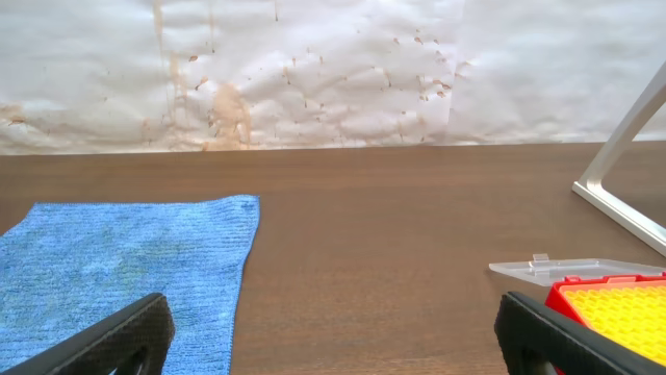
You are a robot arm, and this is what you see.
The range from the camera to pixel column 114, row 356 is 8 centimeters.
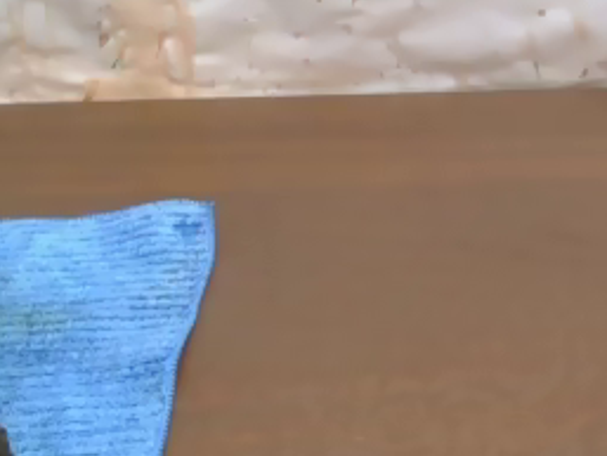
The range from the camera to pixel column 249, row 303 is 40 centimeters.
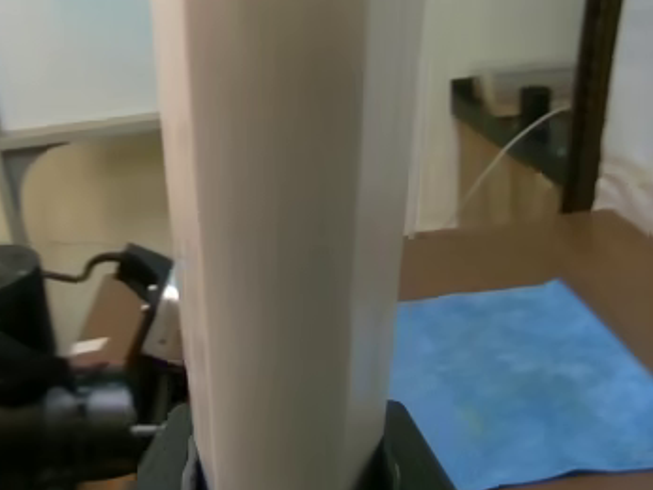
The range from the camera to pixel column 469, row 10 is 150 centimeters.
